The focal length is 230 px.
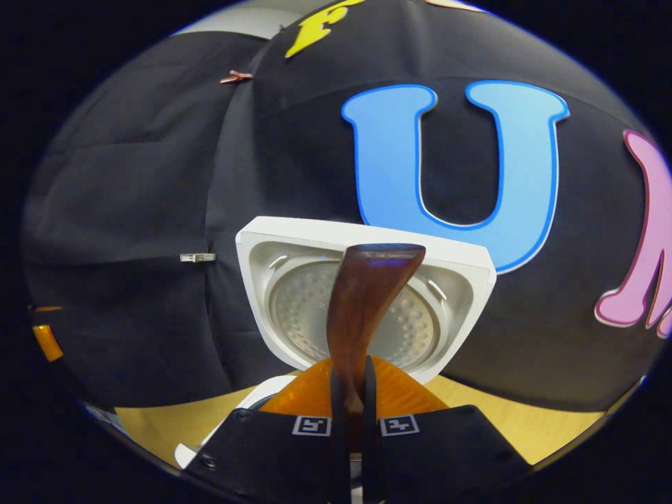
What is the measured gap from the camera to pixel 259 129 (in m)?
0.516

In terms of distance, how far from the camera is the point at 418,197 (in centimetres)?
28.4

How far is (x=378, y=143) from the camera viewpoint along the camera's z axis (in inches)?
11.67

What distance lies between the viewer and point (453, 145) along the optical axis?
0.224 meters

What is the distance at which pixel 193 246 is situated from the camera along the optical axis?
62.7cm

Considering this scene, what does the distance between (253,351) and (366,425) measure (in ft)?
2.374

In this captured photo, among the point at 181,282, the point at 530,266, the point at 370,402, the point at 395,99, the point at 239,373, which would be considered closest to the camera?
the point at 370,402

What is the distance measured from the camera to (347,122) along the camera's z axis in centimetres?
32.2

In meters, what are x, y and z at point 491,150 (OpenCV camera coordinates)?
(0.181, -0.140, 0.192)

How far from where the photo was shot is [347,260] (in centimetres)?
8.2

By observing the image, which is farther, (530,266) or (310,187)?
(310,187)

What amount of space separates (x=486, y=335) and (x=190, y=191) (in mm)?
856

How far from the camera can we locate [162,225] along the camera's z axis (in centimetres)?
52.1

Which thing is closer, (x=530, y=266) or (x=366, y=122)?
(x=530, y=266)

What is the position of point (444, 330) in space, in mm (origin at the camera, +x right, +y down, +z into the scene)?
(97, 80, 172)

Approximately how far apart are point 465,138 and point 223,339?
894 millimetres

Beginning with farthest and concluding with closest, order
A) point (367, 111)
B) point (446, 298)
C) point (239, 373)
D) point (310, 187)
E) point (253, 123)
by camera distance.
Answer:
point (239, 373), point (253, 123), point (310, 187), point (367, 111), point (446, 298)

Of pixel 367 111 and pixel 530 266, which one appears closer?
pixel 530 266

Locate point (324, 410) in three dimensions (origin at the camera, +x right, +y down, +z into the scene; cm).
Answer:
(-0.6, 7.6, 7.2)

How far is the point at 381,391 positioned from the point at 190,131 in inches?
31.91

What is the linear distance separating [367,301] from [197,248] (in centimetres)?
72.8

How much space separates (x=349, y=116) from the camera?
312 millimetres

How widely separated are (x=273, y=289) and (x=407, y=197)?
0.738ft
